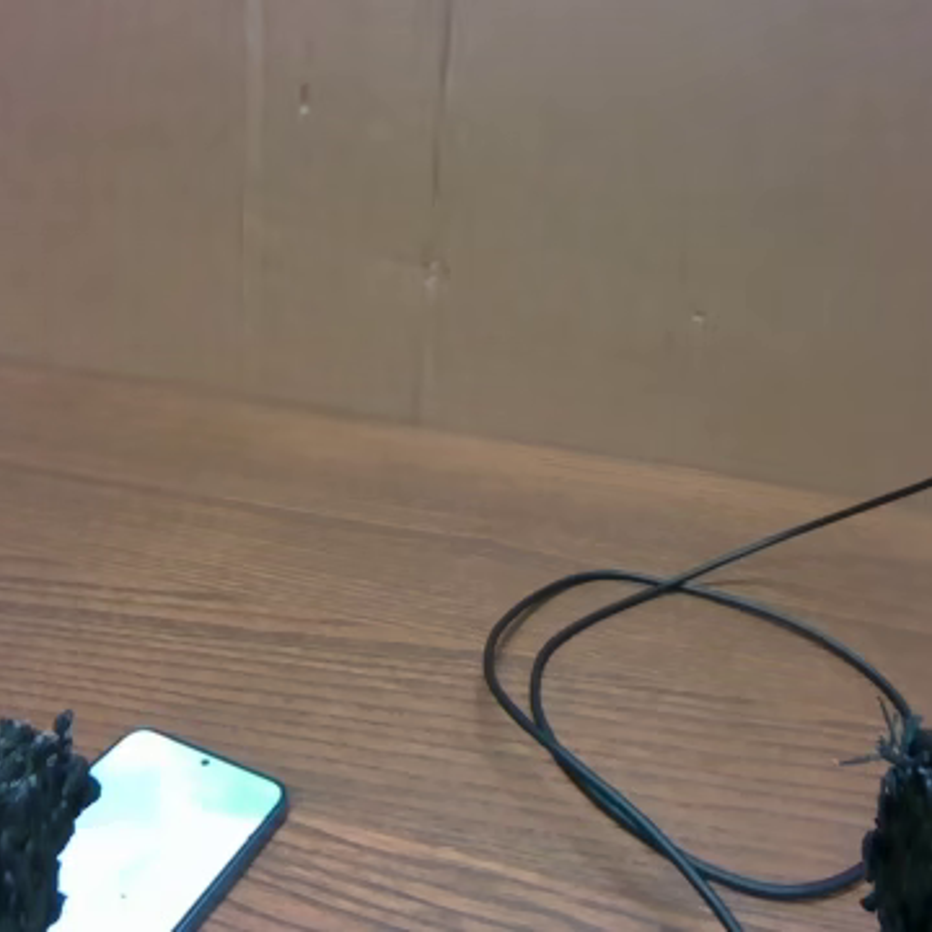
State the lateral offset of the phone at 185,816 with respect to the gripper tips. Best guess: 10.7 cm left.
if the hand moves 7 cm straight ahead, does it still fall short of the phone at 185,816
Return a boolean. true
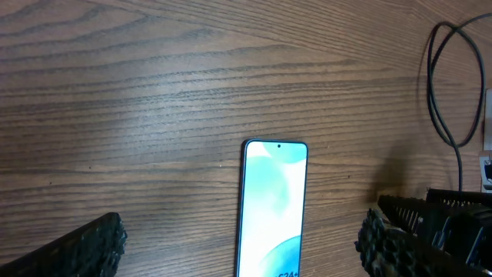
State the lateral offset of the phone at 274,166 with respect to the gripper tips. Best guess: 2.8 cm right.
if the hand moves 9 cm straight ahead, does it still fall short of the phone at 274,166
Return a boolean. true
